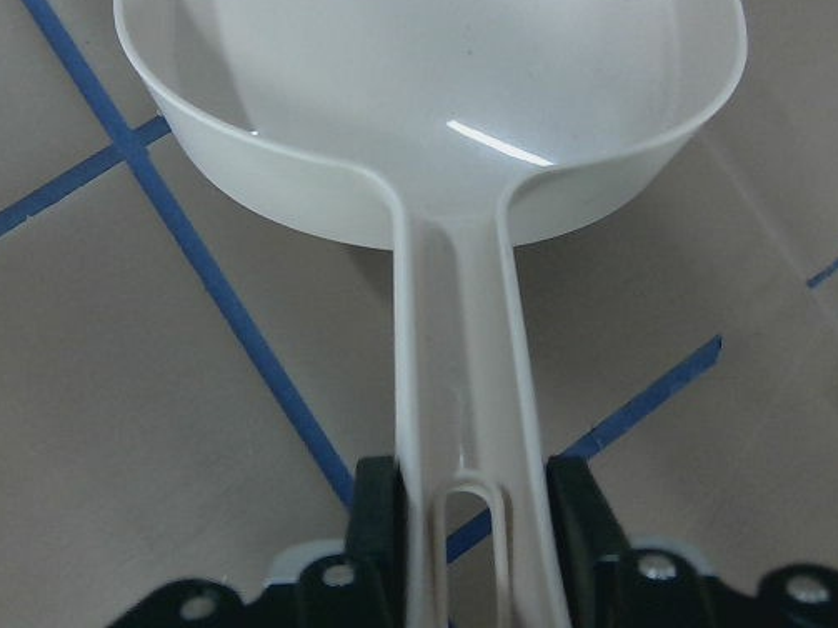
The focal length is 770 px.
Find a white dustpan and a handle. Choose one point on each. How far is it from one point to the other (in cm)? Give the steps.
White dustpan: at (448, 107), depth: about 29.7 cm
Handle: at (467, 432), depth: about 17.5 cm
Gap in the image plane: about 9.3 cm
Depth gap = 29.7 - 17.5 = 12.2 cm
Straight-line distance = sqrt(gap in the image plane^2 + depth gap^2) = sqrt(9.3^2 + 12.2^2) = 15.3 cm
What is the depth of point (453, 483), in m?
0.169
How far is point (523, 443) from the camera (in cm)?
16.0
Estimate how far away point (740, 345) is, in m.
0.378
